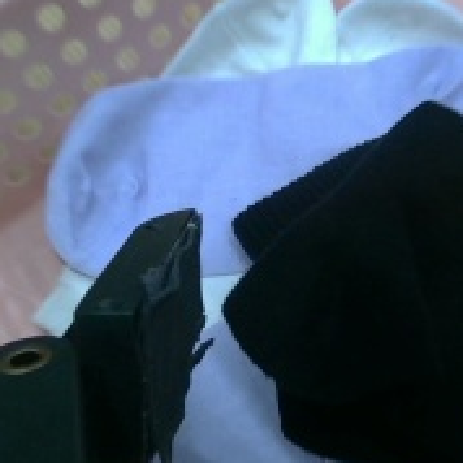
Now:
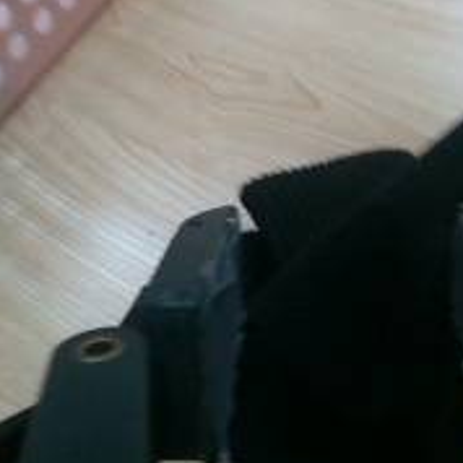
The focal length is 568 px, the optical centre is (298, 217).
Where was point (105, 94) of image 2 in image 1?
out of view
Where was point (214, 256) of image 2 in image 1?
on the gripper
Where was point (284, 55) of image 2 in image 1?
out of view
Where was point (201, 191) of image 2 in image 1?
out of view
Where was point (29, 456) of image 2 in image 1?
on the gripper
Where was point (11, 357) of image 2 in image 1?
out of view
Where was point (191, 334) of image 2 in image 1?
on the gripper
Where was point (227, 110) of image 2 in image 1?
out of view
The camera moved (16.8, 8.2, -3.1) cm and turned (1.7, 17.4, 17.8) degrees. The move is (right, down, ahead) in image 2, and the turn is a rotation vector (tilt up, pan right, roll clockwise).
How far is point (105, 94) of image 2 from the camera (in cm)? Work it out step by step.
In image 1: out of view, so can't triangulate
Estimated depth ≈ 23.3 cm
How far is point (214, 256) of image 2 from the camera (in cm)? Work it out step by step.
In image 1: it moves with the camera, so can't triangulate
Estimated depth ≈ 8.7 cm
